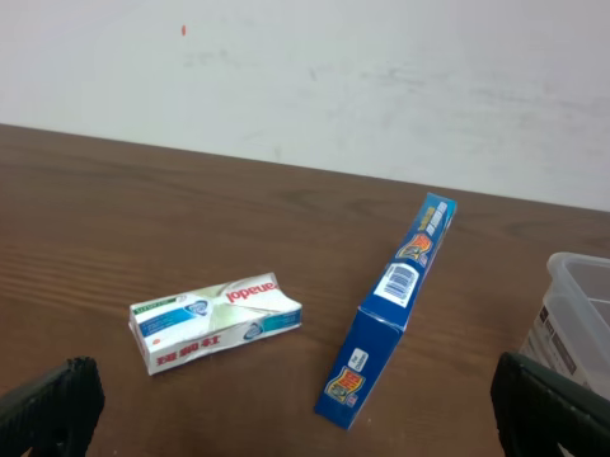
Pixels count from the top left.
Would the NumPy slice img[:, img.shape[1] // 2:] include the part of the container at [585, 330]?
yes
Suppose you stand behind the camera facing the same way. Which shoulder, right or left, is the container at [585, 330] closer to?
right
